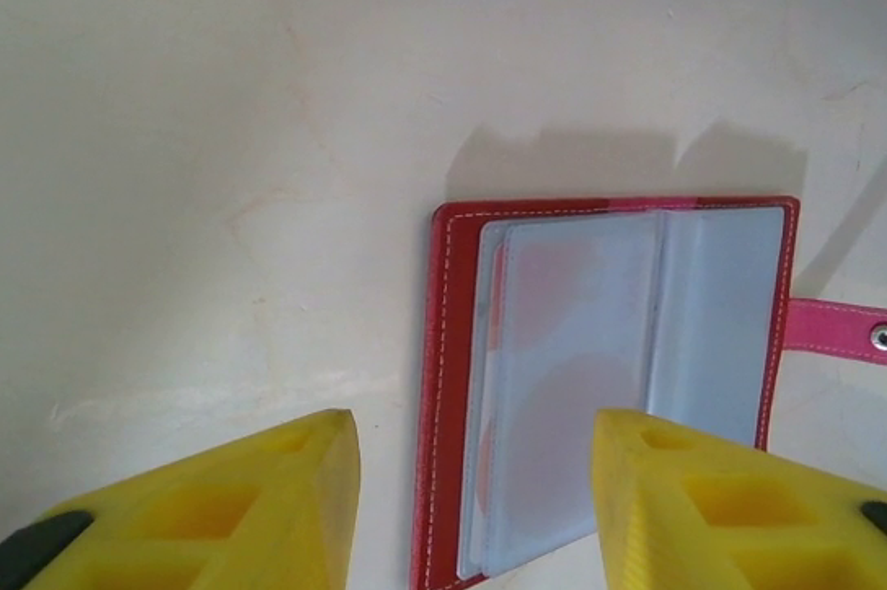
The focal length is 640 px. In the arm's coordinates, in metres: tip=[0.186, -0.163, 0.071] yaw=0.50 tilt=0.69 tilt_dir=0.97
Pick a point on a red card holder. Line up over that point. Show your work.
Red card holder: at (874, 334)
Spot straight below the gripper: (317, 332)
Offset right in the image ≈ 0.206 m
Offset up in the image ≈ -0.040 m
Image right, in the arm's axes = (cos(yaw), sin(yaw)) = (cos(0.50), sin(0.50)) = (0.878, 0.479)
Image up, in the arm's axes = (-sin(yaw), cos(yaw)) = (-0.479, 0.878)
Move = offset right * image right + offset up * image up = 0.206 * (0.878, 0.479) + (-0.040) * (-0.479, 0.878) = (0.200, 0.064) m
Goal = tip + move = (0.186, -0.163) + (0.200, 0.064) = (0.386, -0.099) m
Length of the move = sqrt(0.200^2 + 0.064^2) = 0.210 m
Lined up to begin with (within 0.02 m)? 0.210 >= 0.02, so no
